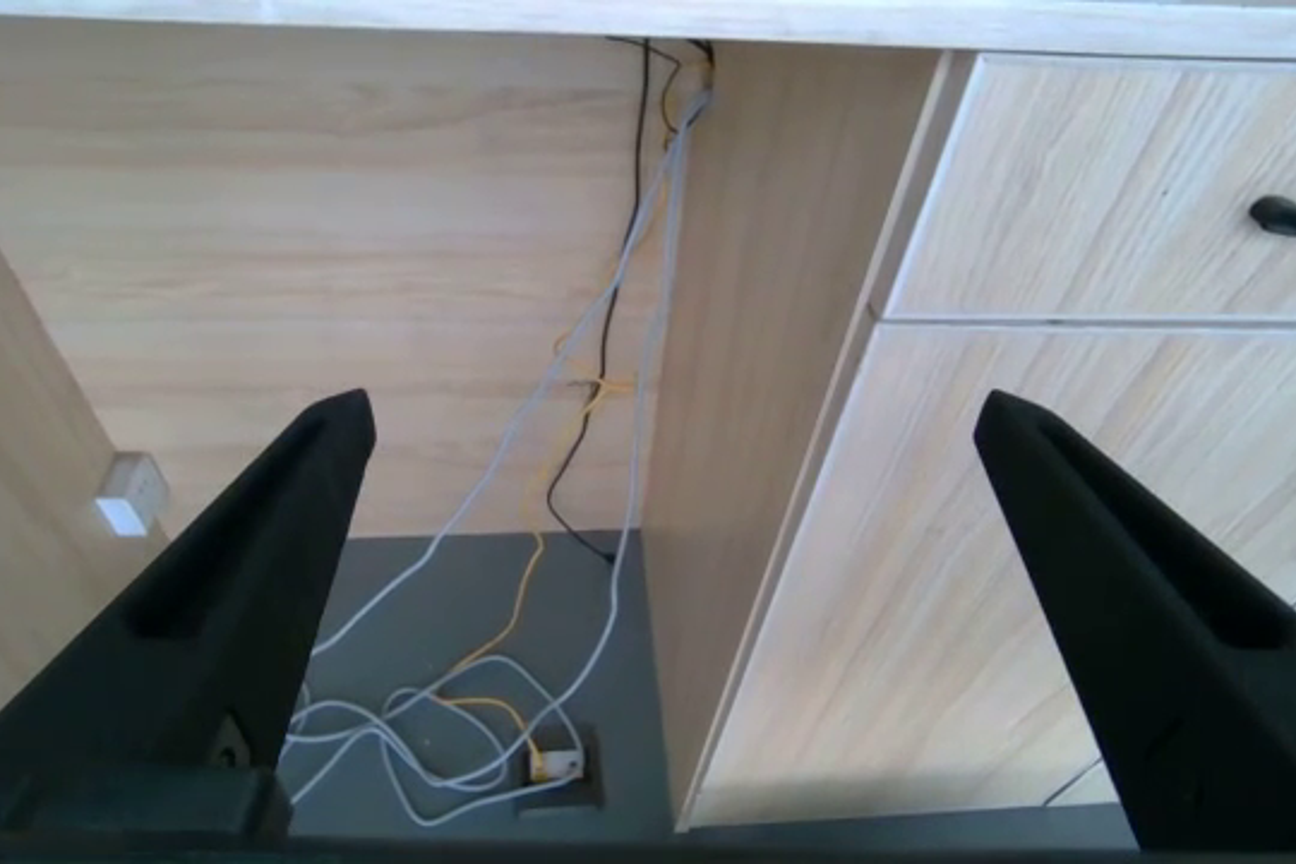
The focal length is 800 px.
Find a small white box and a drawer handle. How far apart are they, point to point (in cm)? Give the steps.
Small white box: at (135, 493), depth ≈ 104.1 cm
Drawer handle: at (1282, 217), depth ≈ 35.7 cm
Offset across the image ≈ 94.5 cm
Depth offset = 104.1 - 35.7 = 68.4 cm
Distance = √(offset across the image² + depth offset²) = √(94.5² + 68.4²) = 116.7 cm
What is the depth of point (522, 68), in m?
0.771
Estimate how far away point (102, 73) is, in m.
0.749
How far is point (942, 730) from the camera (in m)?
0.780
